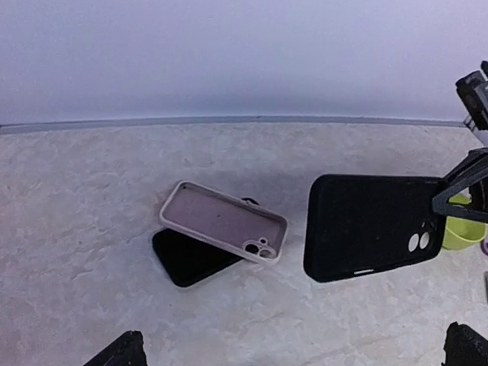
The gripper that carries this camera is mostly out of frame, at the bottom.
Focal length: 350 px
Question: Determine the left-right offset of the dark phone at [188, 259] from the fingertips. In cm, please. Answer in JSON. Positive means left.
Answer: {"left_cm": 11.7}

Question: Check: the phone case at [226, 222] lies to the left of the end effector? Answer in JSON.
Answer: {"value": true}

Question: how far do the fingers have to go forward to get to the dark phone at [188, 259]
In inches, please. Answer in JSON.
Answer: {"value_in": 9.5}

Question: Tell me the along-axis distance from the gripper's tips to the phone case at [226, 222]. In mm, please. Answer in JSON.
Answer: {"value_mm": 294}

